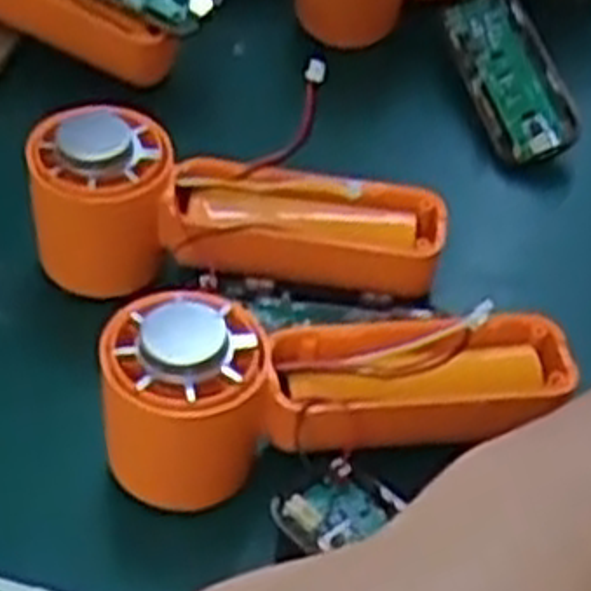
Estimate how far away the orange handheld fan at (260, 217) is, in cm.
39.1
